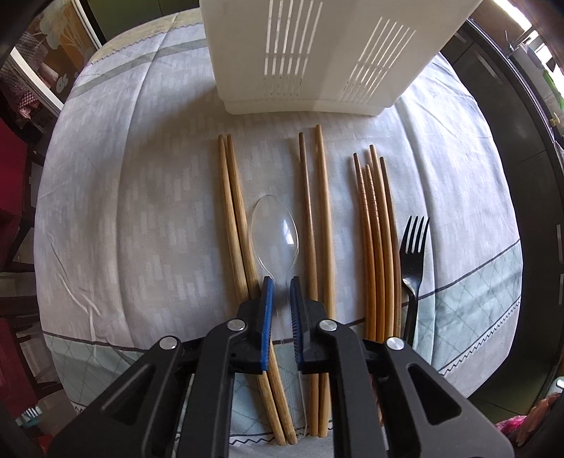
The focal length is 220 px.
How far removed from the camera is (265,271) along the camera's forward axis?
0.429 feet

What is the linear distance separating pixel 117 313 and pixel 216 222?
10.3 centimetres

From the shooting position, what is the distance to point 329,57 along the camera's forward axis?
0.09 metres

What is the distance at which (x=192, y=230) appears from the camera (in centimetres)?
13.0

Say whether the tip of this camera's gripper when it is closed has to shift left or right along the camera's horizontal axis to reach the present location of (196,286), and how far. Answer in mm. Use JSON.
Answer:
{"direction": "left", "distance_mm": 52}

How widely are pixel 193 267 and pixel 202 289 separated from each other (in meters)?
0.01

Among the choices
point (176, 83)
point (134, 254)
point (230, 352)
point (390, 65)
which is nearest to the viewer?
point (230, 352)

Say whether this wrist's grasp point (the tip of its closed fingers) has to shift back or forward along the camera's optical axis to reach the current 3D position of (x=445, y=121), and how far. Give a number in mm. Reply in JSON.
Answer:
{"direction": "forward", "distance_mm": 39}

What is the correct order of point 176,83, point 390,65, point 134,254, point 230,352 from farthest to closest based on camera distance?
1. point 176,83
2. point 134,254
3. point 390,65
4. point 230,352

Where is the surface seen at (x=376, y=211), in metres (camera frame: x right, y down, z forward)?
(0.066, -0.013, 0.139)

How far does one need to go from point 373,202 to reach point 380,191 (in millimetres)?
11

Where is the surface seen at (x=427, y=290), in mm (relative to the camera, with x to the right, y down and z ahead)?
(117, 47, 139)

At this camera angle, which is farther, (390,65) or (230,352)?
(390,65)

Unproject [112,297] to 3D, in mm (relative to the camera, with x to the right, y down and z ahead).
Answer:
(-121, 48, 117)

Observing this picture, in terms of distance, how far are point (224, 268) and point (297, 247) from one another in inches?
1.87

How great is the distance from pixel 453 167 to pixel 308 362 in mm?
218

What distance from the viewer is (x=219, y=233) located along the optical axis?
131 millimetres

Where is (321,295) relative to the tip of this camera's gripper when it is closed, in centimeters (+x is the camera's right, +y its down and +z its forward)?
(2.6, 0.6, 0.1)

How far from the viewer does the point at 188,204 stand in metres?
0.13

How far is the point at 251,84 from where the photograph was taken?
0.11m

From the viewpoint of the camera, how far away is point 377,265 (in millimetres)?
134

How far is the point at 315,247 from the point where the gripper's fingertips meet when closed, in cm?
3.3

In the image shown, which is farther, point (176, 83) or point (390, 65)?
point (176, 83)

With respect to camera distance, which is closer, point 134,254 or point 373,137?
point 134,254

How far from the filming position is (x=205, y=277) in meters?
0.13

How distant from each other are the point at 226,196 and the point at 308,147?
6.7cm

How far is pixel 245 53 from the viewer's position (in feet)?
0.28
